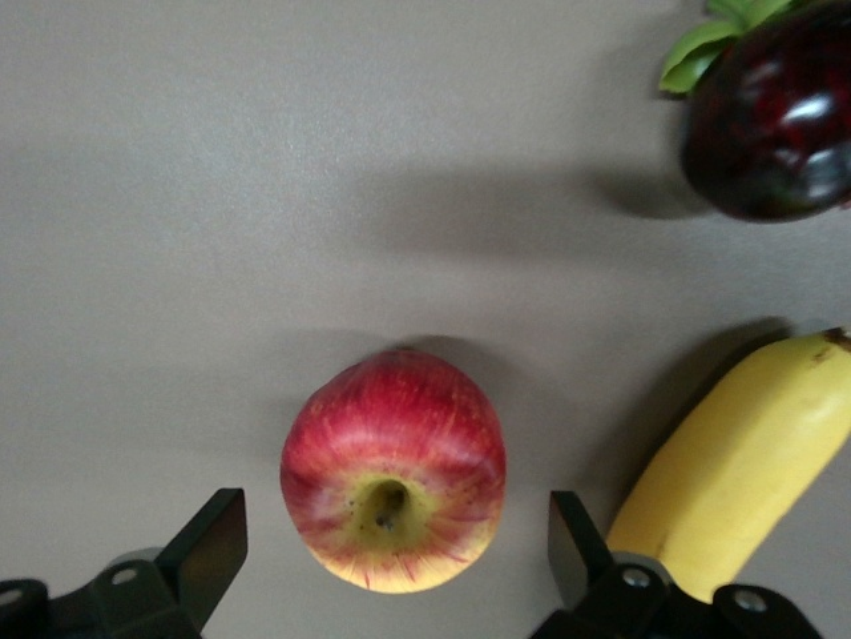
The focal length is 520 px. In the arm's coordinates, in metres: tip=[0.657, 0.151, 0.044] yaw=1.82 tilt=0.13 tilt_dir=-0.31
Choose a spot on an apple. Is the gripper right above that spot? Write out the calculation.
Apple: pixel (394, 486)
Where the gripper would land: (397, 520)
Offset right in the picture ≈ 0.001 m
Offset up in the picture ≈ 0.014 m
Picture right, in the arm's axes = (cos(yaw), sin(yaw)) = (cos(1.82), sin(1.82)) = (-0.247, 0.969)
Picture up, in the arm's axes = (-sin(yaw), cos(yaw)) = (-0.969, -0.247)
Move = offset right × picture right + offset up × picture up = 0.001 × (-0.247, 0.969) + 0.014 × (-0.969, -0.247) = (-0.014, -0.002) m
New position = tip + move = (0.657, 0.151) + (-0.014, -0.002) = (0.643, 0.149) m
Length of the move = √((-0.014)² + (-0.002)²) = 0.014 m
Lined up (within 0.02 m)? 0.014 < 0.02, so yes
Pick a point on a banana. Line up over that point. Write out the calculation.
Banana: pixel (745, 467)
Where the gripper would land: (397, 520)
Offset right in the picture ≈ 0.113 m
Offset up in the picture ≈ 0.014 m
Picture right, in the arm's axes = (cos(yaw), sin(yaw)) = (cos(1.82), sin(1.82)) = (-0.247, 0.969)
Picture up, in the arm's axes = (-sin(yaw), cos(yaw)) = (-0.969, -0.247)
Move = offset right × picture right + offset up × picture up = 0.113 × (-0.247, 0.969) + 0.014 × (-0.969, -0.247) = (-0.041, 0.106) m
New position = tip + move = (0.657, 0.151) + (-0.041, 0.106) = (0.616, 0.257) m
Length of the move = √((-0.041)² + 0.106²) = 0.114 m
Lined up to begin with (within 0.02 m)? 0.114 ≥ 0.02, so no
